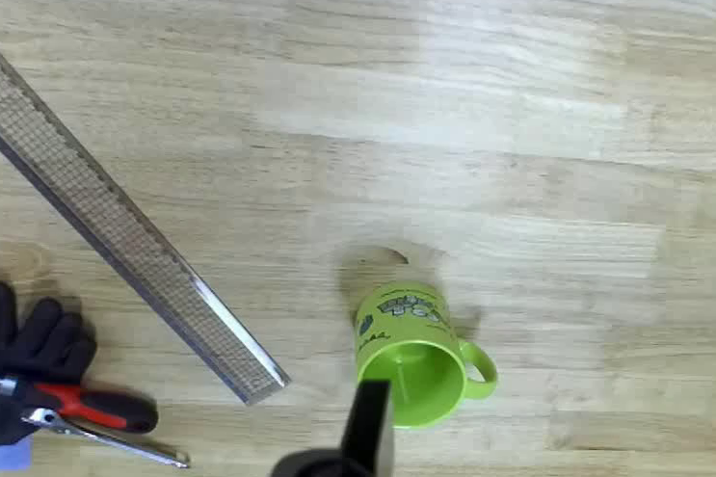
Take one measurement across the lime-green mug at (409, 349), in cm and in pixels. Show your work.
Actual span ≈ 11.7 cm
Edges: (367, 296), (455, 408)
Span in pixels = √((455 − 367)² + (408 − 296)²) = 142 px
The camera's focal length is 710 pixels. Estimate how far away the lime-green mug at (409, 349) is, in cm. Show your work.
Distance from the camera = focal length × actual span / span in pixels = 710 × 11.7 / 142 = 58.5 cm
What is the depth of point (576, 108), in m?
0.543
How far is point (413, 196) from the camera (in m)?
0.562
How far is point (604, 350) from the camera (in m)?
0.669
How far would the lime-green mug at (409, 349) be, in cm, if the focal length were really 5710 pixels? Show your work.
Distance from the camera = focal length × actual span / span in pixels = 5710 × 11.7 / 142 = 470.5 cm
